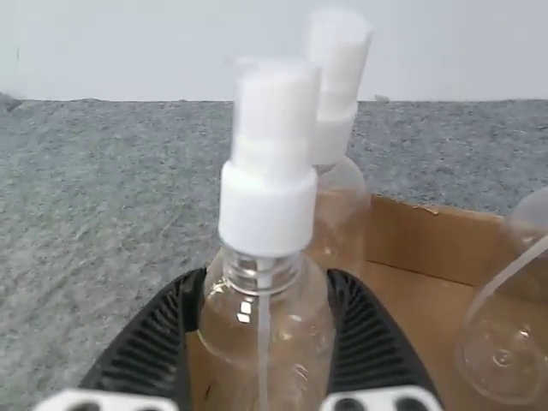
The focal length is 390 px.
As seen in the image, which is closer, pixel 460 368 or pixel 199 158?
pixel 460 368

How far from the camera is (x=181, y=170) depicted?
1.029 ft

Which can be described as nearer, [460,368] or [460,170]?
[460,368]

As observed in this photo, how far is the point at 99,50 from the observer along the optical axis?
379 mm

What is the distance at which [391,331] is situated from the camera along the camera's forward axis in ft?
0.303

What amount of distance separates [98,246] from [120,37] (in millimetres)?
217

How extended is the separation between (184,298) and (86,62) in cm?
37.4

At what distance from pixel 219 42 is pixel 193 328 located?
30.9 cm

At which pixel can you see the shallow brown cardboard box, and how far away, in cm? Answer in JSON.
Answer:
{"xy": [411, 232], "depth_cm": 20.4}

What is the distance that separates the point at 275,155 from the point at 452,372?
154mm

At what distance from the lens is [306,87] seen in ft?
0.259

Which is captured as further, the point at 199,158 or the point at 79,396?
the point at 199,158

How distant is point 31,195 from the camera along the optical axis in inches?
12.13

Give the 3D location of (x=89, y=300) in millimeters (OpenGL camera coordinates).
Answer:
(-114, -55, -229)

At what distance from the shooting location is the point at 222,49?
358 millimetres

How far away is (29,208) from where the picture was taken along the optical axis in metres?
0.297

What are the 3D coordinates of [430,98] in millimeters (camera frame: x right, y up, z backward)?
(135, 100, -356)

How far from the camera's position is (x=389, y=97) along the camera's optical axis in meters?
0.362
